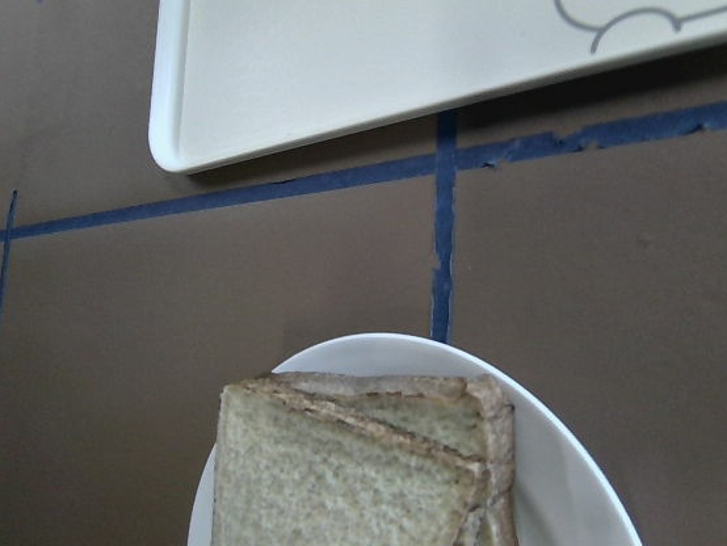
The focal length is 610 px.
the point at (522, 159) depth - 24.8 cm
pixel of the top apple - no top apple in view
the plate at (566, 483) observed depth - 19.3 cm
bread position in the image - (343, 483)
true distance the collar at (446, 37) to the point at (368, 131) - not visible
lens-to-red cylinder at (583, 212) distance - not in frame
